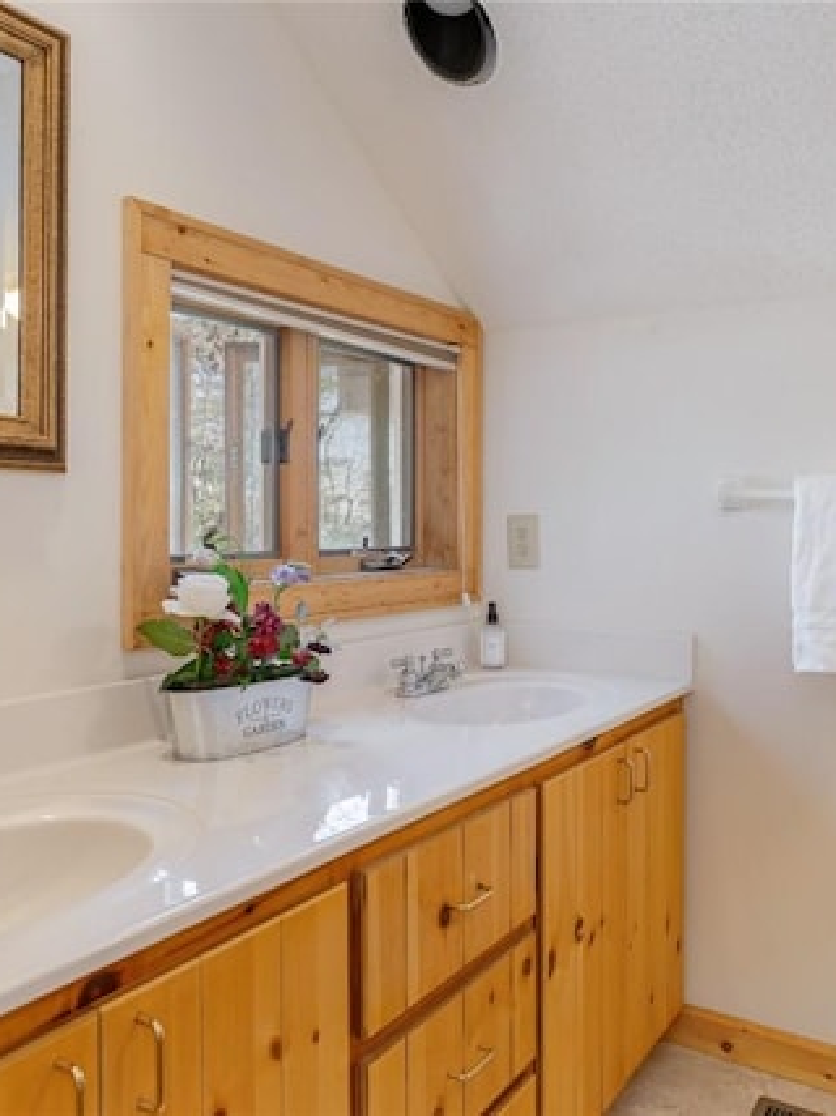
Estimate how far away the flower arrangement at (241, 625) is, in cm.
133.6
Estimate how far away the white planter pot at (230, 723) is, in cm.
130.1
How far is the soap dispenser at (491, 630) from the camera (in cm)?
212.7
